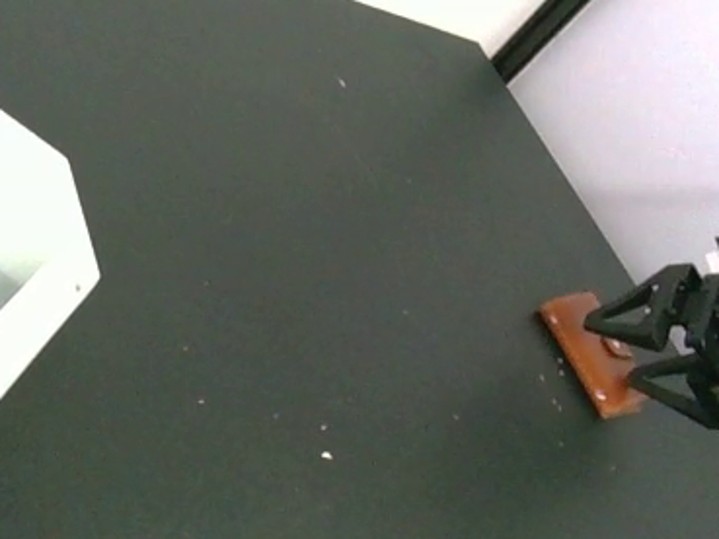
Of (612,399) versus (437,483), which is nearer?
(437,483)

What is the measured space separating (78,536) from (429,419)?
0.813 ft

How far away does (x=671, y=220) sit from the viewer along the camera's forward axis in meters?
0.874

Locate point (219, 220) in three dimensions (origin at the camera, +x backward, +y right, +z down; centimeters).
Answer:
(-48.0, -8.8, -3.0)

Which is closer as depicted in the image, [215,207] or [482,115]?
[215,207]

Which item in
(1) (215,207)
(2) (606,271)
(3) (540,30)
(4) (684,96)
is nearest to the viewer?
(1) (215,207)

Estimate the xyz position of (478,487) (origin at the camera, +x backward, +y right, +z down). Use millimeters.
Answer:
(-483, 75, 138)

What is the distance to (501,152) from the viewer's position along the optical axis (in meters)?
0.811

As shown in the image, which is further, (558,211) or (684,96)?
(684,96)

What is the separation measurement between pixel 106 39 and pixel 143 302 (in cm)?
21.7

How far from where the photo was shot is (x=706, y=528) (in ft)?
2.048

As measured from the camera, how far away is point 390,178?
0.642 m

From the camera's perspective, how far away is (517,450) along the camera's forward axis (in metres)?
0.531

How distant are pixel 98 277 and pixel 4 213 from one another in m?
0.052

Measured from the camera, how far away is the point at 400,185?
0.644 metres

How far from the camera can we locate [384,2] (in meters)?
0.870

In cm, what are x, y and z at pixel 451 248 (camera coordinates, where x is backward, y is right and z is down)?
(-63.5, 7.3, -1.6)

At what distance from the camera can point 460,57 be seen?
89.9 cm

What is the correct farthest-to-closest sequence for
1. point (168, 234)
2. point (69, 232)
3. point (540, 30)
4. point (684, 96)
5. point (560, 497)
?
point (540, 30) > point (684, 96) > point (560, 497) > point (168, 234) > point (69, 232)

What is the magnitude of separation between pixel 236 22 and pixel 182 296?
30.8 centimetres

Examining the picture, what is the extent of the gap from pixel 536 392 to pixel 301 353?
0.219 m

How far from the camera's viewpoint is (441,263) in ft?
2.004

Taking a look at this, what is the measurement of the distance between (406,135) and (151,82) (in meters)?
0.258
